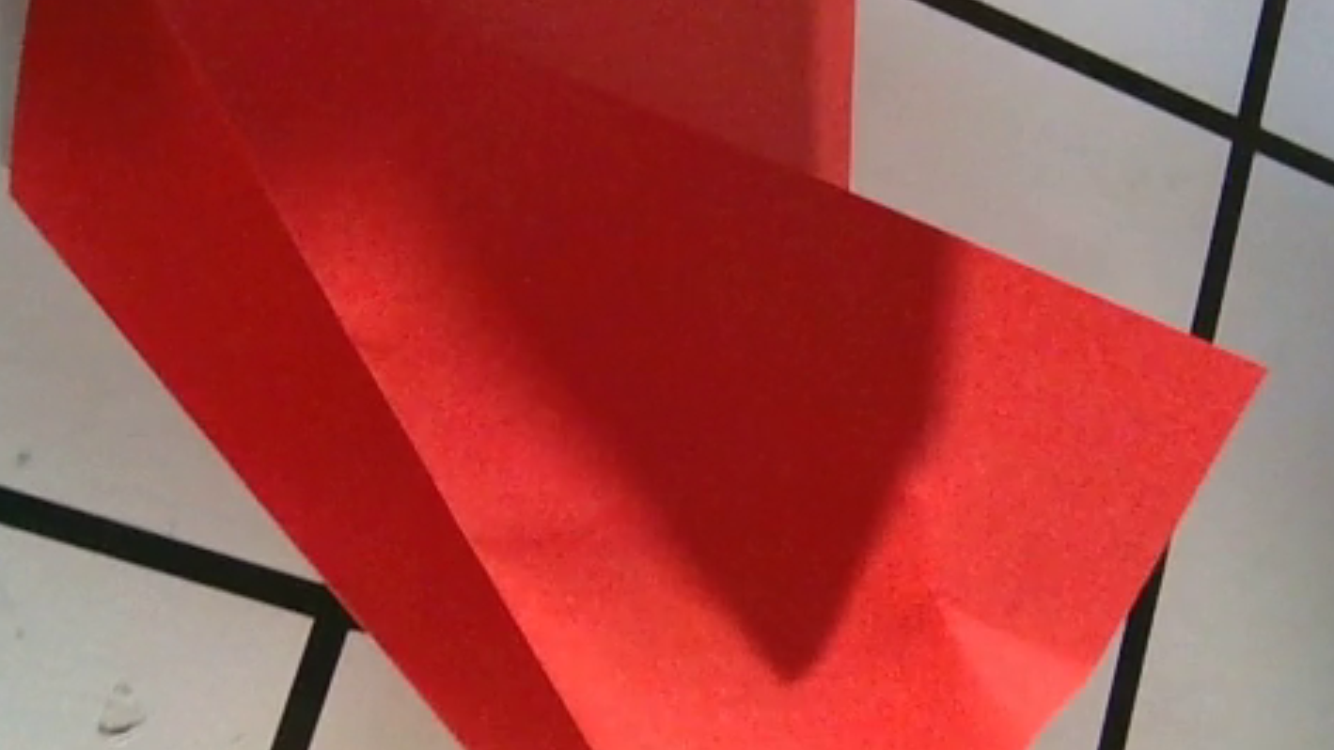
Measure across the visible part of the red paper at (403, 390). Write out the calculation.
Real span: about 13.8 cm
Edges: (14, 169), (1026, 746)
Span in the image = sqrt((1026 - 14)^2 + (746 - 169)^2) = 1165 px
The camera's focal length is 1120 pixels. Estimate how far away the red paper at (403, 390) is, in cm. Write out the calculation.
Depth = focal length * real span / span in the image = 1120 * 13.8 / 1165 = 13.3 cm
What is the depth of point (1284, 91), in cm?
16.1
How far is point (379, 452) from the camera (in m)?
0.126
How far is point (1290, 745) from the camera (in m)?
0.151
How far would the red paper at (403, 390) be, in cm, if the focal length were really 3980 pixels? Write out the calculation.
Depth = focal length * real span / span in the image = 3980 * 13.8 / 1165 = 47.1 cm
